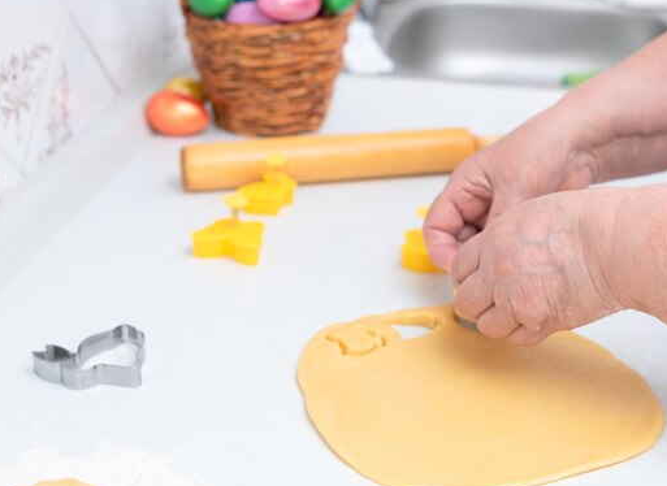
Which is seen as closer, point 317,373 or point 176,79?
point 317,373

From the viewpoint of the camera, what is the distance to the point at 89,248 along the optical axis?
0.91 metres

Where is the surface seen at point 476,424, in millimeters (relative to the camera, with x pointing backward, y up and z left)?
(-692, -127, -100)

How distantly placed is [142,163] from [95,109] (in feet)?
0.26

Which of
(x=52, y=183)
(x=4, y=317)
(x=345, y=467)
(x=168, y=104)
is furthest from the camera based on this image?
(x=168, y=104)

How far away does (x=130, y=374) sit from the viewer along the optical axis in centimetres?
71

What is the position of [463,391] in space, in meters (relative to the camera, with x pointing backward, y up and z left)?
(-0.73, -0.11, -0.10)

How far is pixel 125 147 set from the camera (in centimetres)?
111

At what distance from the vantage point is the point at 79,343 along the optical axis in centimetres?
76

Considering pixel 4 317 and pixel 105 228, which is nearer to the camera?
pixel 4 317

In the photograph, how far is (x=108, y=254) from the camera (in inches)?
35.6

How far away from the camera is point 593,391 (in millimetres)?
732

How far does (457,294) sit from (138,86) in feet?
2.00

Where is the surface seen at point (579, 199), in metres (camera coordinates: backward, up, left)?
(-0.69, 0.03, -0.17)

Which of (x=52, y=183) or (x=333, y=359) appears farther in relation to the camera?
(x=52, y=183)

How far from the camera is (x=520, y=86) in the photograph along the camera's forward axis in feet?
4.50

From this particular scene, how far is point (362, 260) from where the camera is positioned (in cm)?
91

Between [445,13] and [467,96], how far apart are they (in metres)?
0.66

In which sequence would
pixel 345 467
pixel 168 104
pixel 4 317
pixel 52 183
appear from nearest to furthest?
pixel 345 467
pixel 4 317
pixel 52 183
pixel 168 104

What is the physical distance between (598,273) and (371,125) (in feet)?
1.97

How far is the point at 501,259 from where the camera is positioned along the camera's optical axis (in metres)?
0.72

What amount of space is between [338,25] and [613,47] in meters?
0.93

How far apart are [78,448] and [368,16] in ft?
4.05
